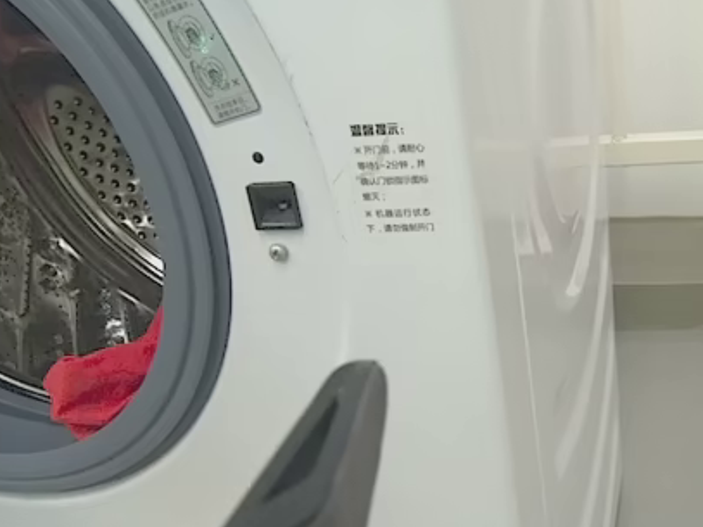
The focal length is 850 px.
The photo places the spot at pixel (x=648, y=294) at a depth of 1.189 m.
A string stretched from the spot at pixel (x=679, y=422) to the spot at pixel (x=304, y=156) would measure 0.752 m.
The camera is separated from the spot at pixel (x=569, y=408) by 0.527 m.
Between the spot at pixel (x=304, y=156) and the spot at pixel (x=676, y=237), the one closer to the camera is the spot at pixel (x=304, y=156).
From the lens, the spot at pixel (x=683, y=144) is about 1.235 m away.
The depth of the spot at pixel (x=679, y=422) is 0.964 m.
